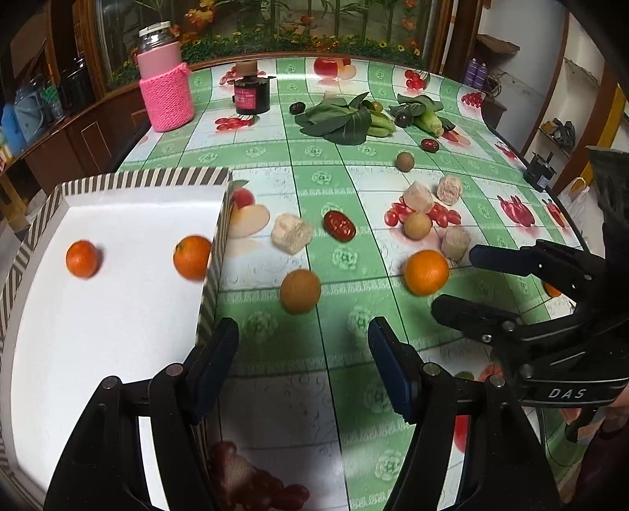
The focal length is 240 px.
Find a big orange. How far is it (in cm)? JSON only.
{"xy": [427, 272], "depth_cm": 14.8}
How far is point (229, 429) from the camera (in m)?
0.111
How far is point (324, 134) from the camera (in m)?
0.284
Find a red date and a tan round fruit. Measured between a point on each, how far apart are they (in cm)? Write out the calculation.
Red date: pixel (339, 226), depth ≈ 18.5 cm
Tan round fruit: pixel (300, 290), depth ≈ 14.5 cm
Gap in the image plane ≈ 5.3 cm
Depth gap = 18.5 - 14.5 = 4.0 cm
Total distance = sqrt(gap in the image plane^2 + depth gap^2) = sqrt(5.3^2 + 4.0^2) = 6.6 cm
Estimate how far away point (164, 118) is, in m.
0.284
